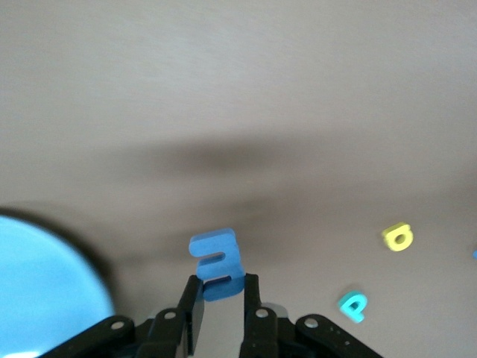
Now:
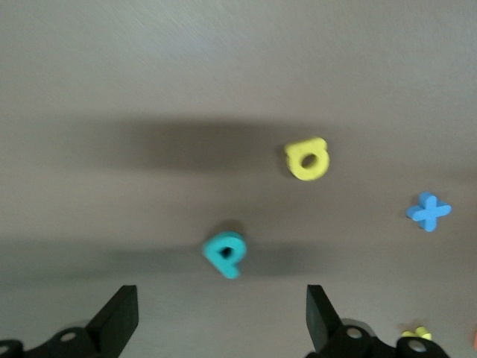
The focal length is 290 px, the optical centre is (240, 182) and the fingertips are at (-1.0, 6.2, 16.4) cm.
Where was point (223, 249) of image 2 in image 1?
[352, 303]
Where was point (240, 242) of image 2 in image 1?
[362, 296]
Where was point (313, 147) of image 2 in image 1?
[401, 230]
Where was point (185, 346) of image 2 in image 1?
out of view
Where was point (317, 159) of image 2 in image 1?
[405, 236]
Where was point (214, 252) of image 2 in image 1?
[347, 306]
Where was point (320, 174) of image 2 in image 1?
[407, 245]
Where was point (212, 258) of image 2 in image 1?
[347, 310]
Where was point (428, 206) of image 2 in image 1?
out of view
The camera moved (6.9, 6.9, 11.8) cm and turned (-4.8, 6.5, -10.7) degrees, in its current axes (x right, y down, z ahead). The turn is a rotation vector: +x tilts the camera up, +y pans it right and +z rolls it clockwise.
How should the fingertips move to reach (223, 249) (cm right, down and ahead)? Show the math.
Match in image 1: (352, 303)
Lens distortion: small
Corrected for the turn = (352, 303) rotated by (4.8, -6.5, 10.7) degrees = (293, 287)
Disparity in x = 293 - 223 = 70 px
Pixels from centre = 293 - 240 = 53 px
Depth = (focal length × move right - pixels from centre × move ahead) / disparity = (290 × 6.9 - 53 × 11.8) / 70 = (2001 - 625.4) / 70 = 1375.6 / 70 = 19.7 cm
Right of the camera = (x - centre x) × depth / focal length = (223 - 240) × 19.7 / 290 = -1.2 cm
Down from the camera = (y - centre y) × depth / focal length = (249 - 182) × 19.7 / 290 = 4.6 cm
Offset = (right, down, depth) - fingertips = (-1.2, 4.6, 19.7) - (-1.0, 6.2, 16.4) = (-0.2, -1.6, 3.3) cm
If I closed now, would that point be between the fingertips? no
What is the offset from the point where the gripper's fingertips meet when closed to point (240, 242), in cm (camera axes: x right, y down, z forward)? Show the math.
Match in image 1: (362, 296)
Lens distortion: small
Corrected for the turn = (362, 296) rotated by (4.8, -6.5, 10.7) degrees = (303, 282)
Disparity in x = 303 - 240 = 63 px
Pixels from centre = 303 - 240 = 63 px
Depth = (focal length × move right - pixels from centre × move ahead) / disparity = (290 × 6.9 - 63 × 11.8) / 63 = (2001 - 743.4) / 63 = 1257.6 / 63 = 20.0 cm
Right of the camera = (x - centre x) × depth / focal length = (240 - 240) × 20.0 / 290 = 0.0 cm
Down from the camera = (y - centre y) × depth / focal length = (242 - 182) × 20.0 / 290 = 4.1 cm
Offset = (right, down, depth) - fingertips = (0.0, 4.1, 20.0) - (-1.0, 6.2, 16.4) = (1.0, -2.1, 3.6) cm
If I closed now, would that point be between the fingertips? no
